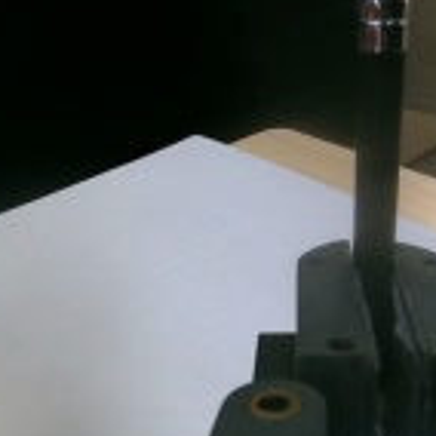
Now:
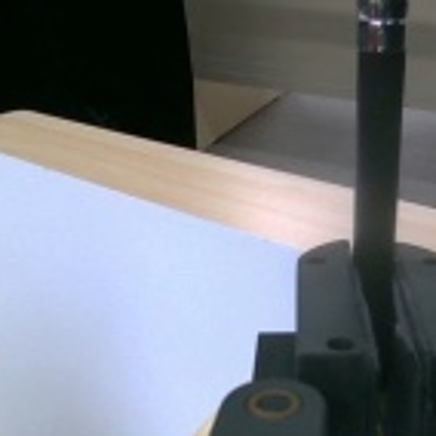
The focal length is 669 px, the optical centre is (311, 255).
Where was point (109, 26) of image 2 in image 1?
[334, 52]
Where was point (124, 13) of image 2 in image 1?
[349, 42]
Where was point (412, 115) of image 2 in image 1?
out of view
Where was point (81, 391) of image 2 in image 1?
hidden
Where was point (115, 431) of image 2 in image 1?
hidden
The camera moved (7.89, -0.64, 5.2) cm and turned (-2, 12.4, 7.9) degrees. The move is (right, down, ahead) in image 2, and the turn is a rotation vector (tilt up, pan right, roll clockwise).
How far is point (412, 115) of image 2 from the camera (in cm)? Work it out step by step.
In image 1: out of view, so can't triangulate
Depth ~ 154.1 cm
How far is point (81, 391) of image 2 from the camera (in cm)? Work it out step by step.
In image 1: hidden, so can't triangulate
Depth ~ 30.1 cm
